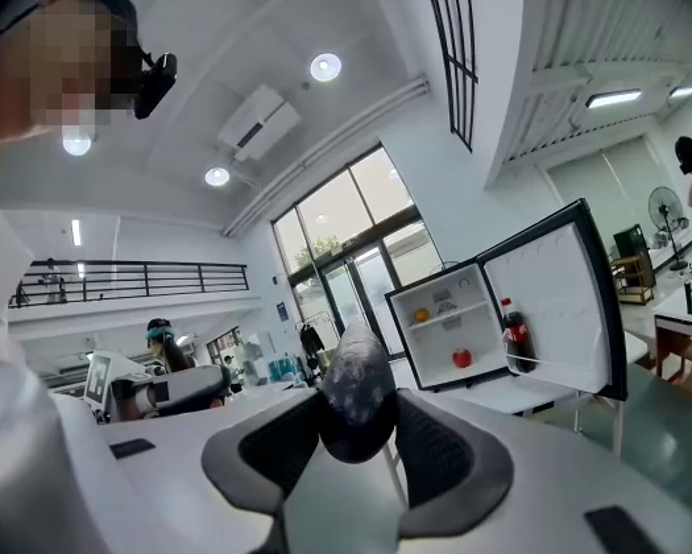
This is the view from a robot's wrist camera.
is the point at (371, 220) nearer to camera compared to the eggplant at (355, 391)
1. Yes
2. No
2

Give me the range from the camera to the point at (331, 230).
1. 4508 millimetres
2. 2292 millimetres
1

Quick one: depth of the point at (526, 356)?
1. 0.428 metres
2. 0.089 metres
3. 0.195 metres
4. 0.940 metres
1

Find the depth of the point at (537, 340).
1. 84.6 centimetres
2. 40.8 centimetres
2

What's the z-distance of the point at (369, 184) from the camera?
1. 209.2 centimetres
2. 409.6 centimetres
2

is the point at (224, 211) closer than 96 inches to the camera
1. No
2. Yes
1

